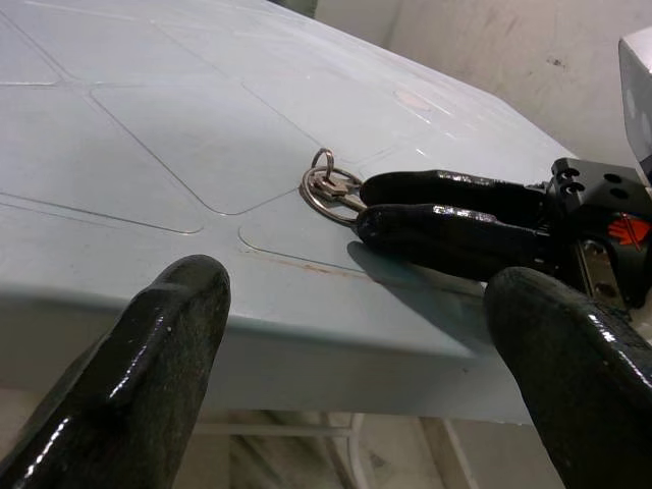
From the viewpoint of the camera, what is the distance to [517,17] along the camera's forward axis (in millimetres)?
980

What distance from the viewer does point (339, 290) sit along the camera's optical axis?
138mm

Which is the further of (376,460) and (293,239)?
(376,460)

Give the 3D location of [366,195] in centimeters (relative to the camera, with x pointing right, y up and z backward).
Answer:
(1.7, 2.3, -19.3)

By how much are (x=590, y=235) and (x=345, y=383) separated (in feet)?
0.33

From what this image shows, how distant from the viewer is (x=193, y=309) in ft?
0.24

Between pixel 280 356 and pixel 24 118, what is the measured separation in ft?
0.44

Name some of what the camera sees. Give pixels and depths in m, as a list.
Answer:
- keys (328, 187): 0.196 m

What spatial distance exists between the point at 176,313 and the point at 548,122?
3.221ft

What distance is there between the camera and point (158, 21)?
1.109 ft

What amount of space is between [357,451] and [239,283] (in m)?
0.79

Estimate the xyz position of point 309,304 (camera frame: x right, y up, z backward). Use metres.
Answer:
(-0.007, -0.019, -0.127)

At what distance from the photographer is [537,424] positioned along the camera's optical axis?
0.261 feet

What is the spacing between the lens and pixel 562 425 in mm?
71

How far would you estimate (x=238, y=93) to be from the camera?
0.893 feet

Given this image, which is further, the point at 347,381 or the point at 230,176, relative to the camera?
the point at 230,176

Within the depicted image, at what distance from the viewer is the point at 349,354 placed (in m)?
0.12

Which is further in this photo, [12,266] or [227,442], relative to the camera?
[227,442]
